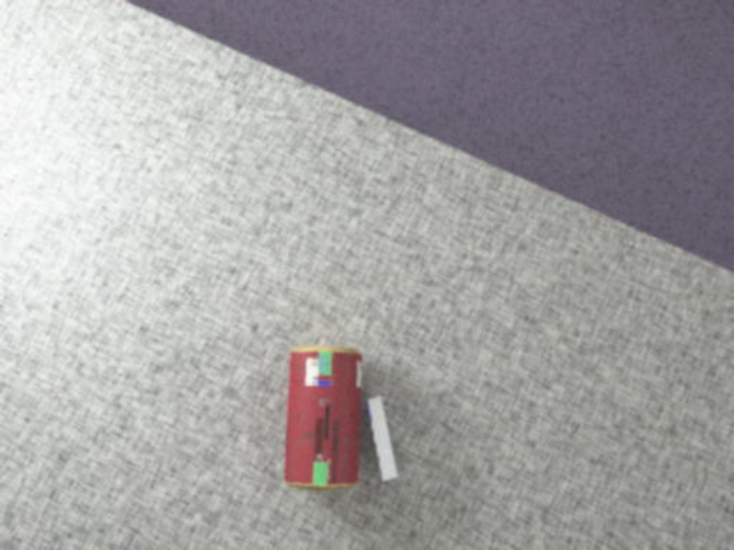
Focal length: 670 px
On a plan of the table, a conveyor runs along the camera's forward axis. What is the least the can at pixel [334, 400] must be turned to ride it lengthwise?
approximately 3°
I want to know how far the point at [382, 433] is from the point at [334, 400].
approximately 0.05 metres
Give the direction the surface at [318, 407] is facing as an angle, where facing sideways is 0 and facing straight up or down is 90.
approximately 86°
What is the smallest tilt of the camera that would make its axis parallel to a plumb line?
approximately 11°
